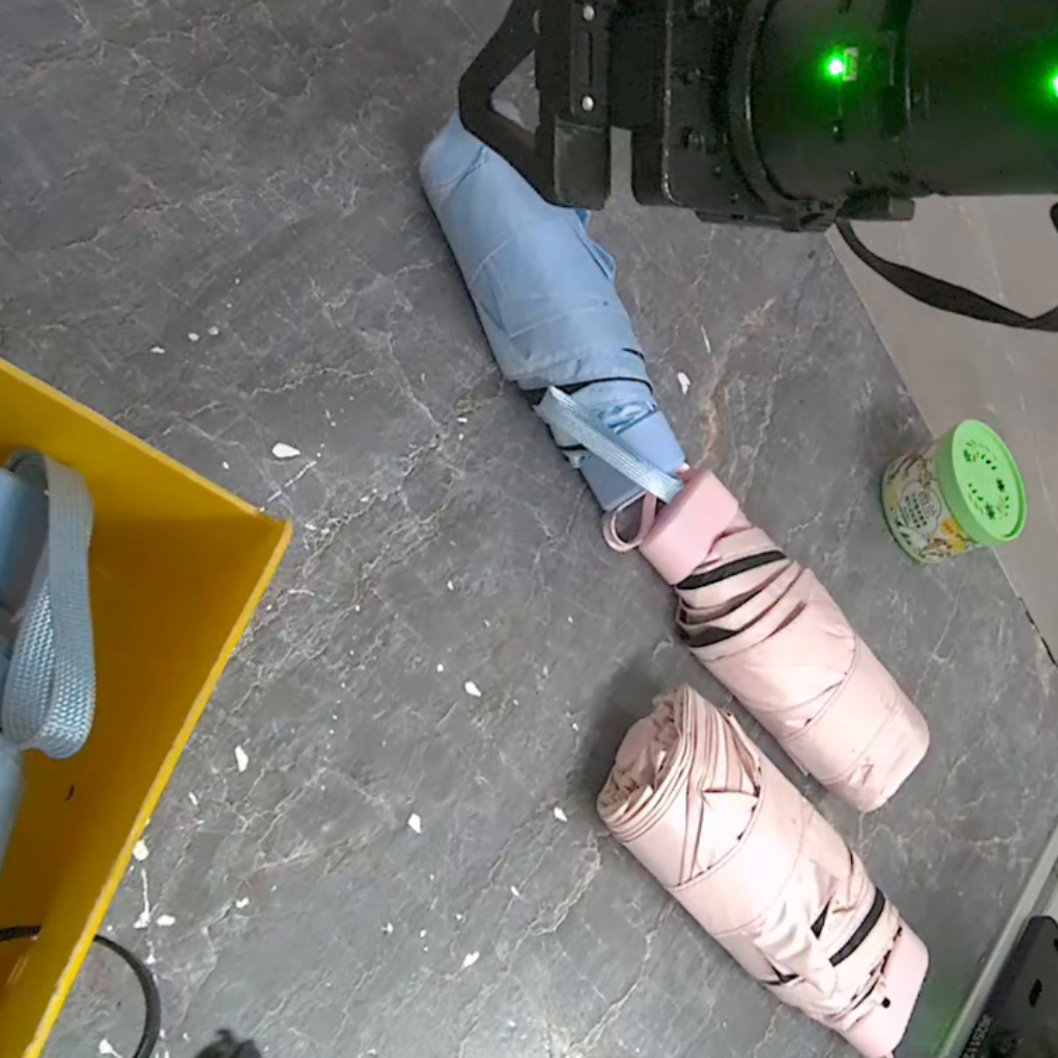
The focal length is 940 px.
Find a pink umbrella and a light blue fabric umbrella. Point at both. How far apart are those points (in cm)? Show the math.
Pink umbrella: pixel (706, 809), depth ≈ 35.1 cm
Light blue fabric umbrella: pixel (538, 273), depth ≈ 37.2 cm
Gap in the image plane ≈ 20.4 cm
Depth gap = 37.2 − 35.1 = 2.1 cm
Straight-line distance = √(gap in the image plane² + depth gap²) = √(20.4² + 2.1²) = 20.5 cm
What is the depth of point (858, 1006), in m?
0.39
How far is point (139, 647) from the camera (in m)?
0.20
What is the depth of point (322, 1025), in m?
0.29
